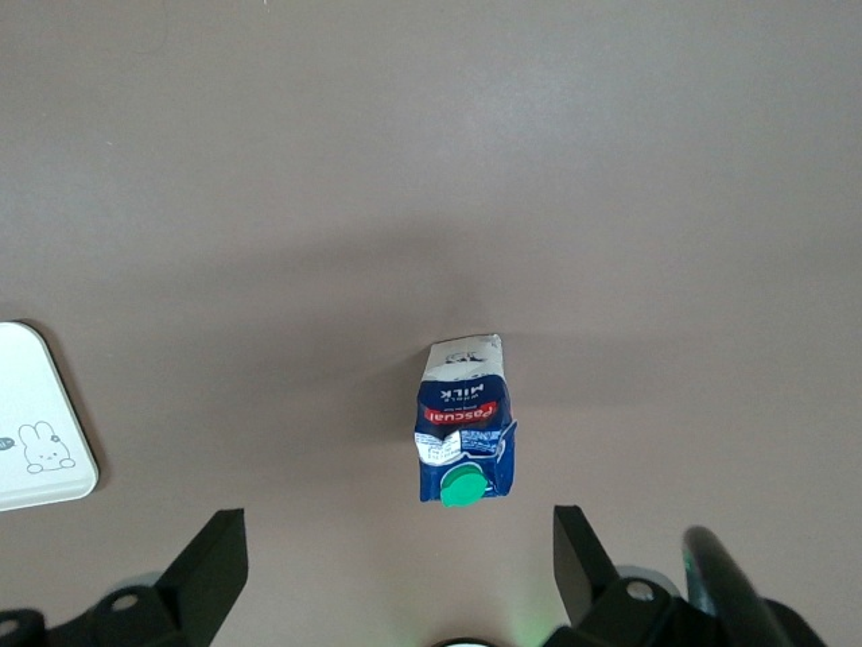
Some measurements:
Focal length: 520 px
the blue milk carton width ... 0.072 metres
